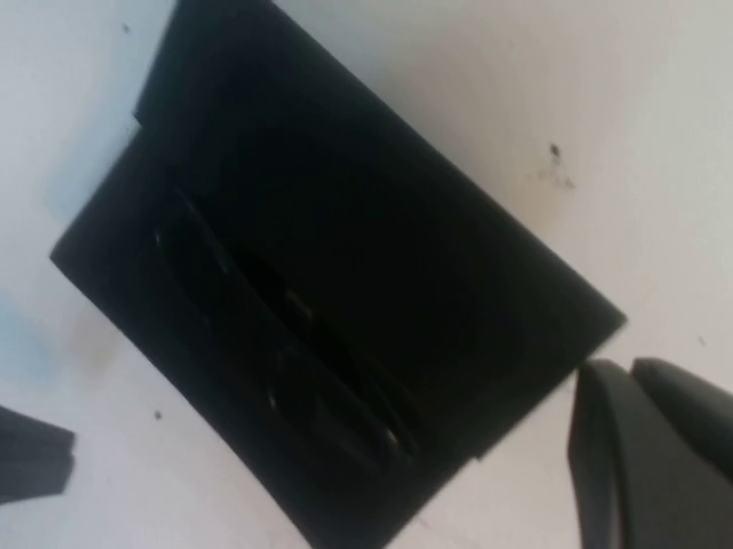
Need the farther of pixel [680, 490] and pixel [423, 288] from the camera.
pixel [423, 288]
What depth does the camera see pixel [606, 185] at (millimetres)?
261 millimetres
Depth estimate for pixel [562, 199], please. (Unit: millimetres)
266 millimetres
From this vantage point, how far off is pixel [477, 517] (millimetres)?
272 millimetres
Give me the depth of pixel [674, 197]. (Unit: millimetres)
254 millimetres
